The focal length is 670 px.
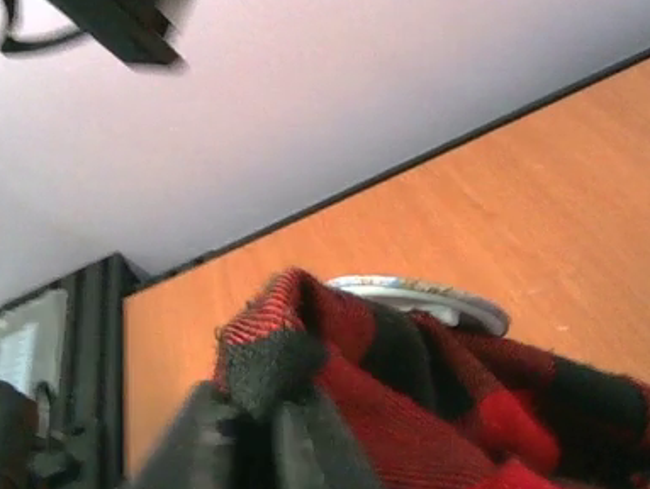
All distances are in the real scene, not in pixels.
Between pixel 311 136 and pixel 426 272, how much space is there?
20.9cm

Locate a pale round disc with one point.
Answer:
(420,297)

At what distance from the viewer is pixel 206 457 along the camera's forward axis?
2.77 inches

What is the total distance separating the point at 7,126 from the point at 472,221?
41.0cm

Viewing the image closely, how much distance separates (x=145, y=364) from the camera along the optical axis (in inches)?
21.36

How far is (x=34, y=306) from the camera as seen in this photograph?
0.648 m

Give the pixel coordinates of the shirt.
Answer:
(470, 454)

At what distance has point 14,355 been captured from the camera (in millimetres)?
604

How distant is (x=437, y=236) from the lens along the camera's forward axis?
53.5 centimetres

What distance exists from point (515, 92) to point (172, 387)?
0.440m

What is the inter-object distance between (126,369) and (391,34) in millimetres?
378

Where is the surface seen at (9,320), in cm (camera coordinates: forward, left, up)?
(64.7, 31.7, -7.7)

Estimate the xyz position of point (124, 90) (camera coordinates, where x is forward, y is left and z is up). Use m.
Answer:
(0.575, 0.180, 0.138)

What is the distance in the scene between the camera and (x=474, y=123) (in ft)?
2.268

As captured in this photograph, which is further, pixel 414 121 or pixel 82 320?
pixel 414 121

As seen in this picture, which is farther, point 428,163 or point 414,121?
point 414,121

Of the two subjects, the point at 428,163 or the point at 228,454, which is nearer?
the point at 228,454

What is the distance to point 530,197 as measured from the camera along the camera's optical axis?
530mm

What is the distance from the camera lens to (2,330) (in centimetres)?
64.0
